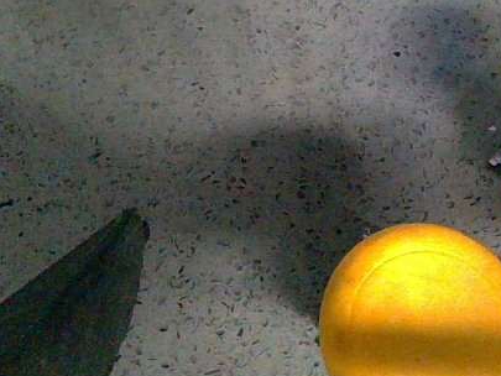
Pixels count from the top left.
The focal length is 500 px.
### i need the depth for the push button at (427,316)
3.3 inches

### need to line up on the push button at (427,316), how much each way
0.5 inches to the right / 0.0 inches down

